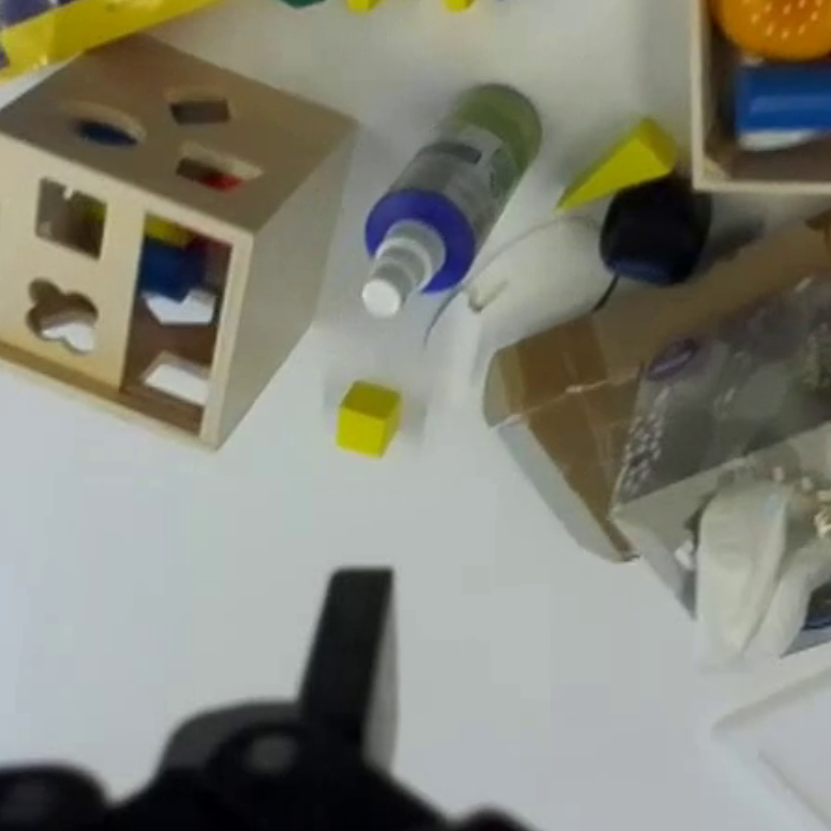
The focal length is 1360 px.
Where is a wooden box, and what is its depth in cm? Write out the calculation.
Position in the image: (277, 283)
Edge pixels: (31, 371), (165, 44)
Span in pixels = sqrt((165 - 31)^2 + (371 - 44)^2) = 353 px
True span: about 18.9 cm
Depth = focal length * true span / span in pixels = 1360 * 18.9 / 353 = 72.8 cm
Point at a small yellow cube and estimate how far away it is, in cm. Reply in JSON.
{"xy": [369, 422], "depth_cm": 83.6}
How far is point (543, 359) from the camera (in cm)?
76.3
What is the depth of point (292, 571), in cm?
95.4
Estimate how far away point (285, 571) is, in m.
0.956
